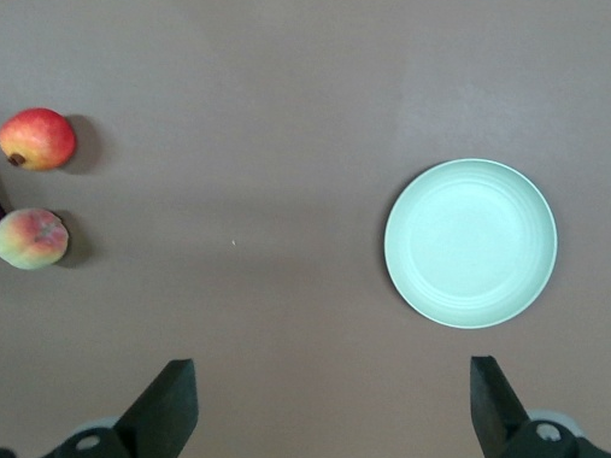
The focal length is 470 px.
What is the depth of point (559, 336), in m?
0.639
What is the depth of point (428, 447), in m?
0.658
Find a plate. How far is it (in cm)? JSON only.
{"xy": [470, 245], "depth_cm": 62.5}
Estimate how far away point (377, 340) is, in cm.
64.6
